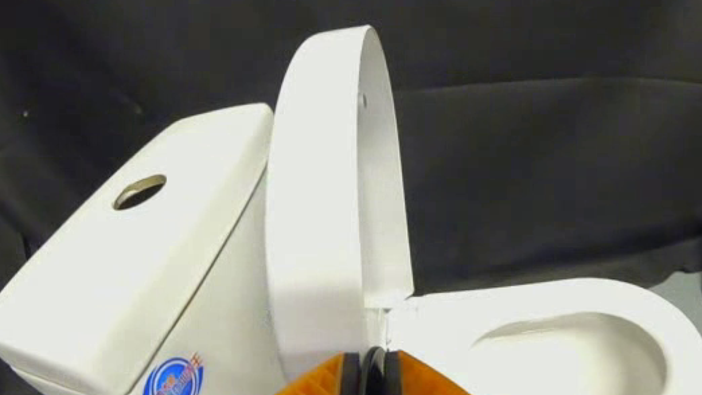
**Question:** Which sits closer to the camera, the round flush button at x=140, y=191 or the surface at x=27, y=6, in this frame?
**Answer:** The round flush button at x=140, y=191

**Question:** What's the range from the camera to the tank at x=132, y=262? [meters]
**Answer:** 0.230 m

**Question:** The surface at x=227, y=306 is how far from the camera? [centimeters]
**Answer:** 29.1 cm

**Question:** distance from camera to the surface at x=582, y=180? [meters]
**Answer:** 0.790 m

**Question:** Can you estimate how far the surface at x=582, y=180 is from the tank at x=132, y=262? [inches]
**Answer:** 32.1 in

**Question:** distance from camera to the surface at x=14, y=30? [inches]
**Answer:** 22.8 in

